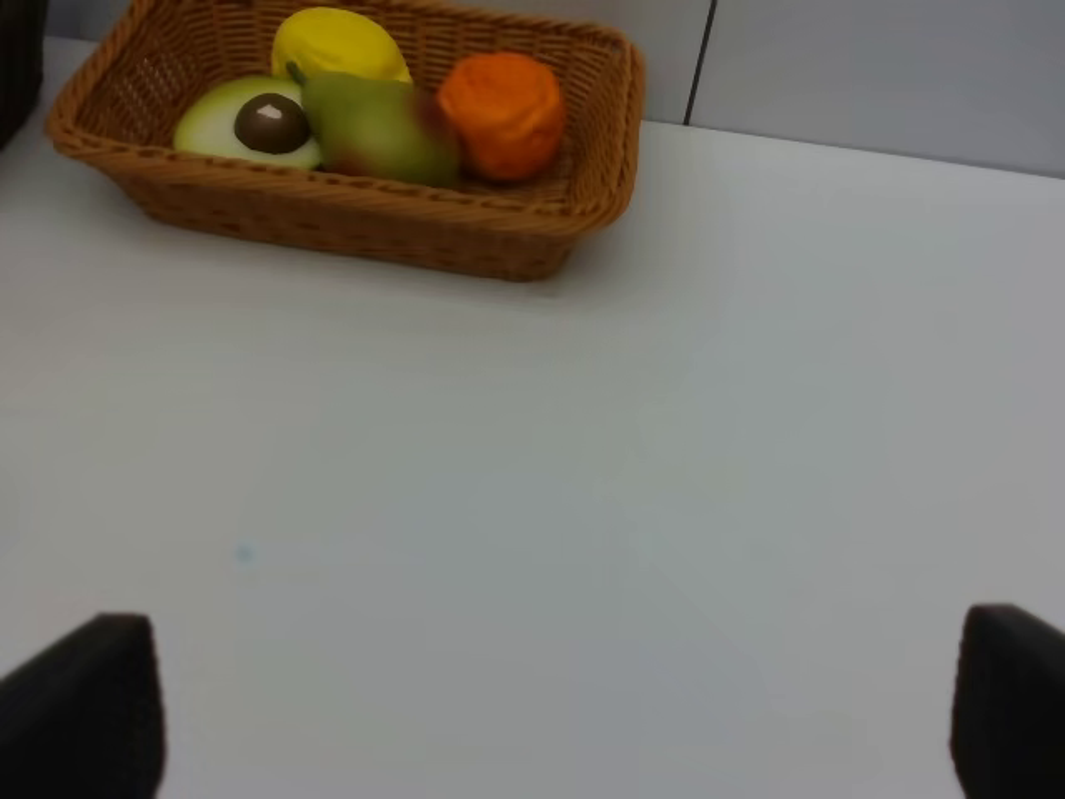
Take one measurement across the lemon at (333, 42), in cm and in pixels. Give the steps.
True size: about 6.9 cm
Opposite edges: (274, 40), (398, 46)
Apparent size = sqrt((398 - 274)^2 + (46 - 40)^2) = 124 px
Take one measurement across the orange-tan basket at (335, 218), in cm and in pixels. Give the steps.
True size: about 29.8 cm
Opposite edges: (66, 82), (638, 164)
Apparent size = sqrt((638 - 66)^2 + (164 - 82)^2) = 578 px
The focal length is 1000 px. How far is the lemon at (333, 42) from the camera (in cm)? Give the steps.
Distance from the camera = focal length * true size / apparent size = 1000 * 6.9 / 124 = 55.6 cm
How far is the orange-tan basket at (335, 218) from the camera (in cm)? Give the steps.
Distance from the camera = focal length * true size / apparent size = 1000 * 29.8 / 578 = 51.6 cm
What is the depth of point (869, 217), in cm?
62.1
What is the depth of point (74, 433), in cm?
45.9
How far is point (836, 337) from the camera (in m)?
0.55
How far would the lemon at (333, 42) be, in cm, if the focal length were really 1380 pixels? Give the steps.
Distance from the camera = focal length * true size / apparent size = 1380 * 6.9 / 124 = 76.8 cm
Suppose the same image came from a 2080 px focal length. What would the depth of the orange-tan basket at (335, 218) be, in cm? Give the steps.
Distance from the camera = focal length * true size / apparent size = 2080 * 29.8 / 578 = 107.2 cm
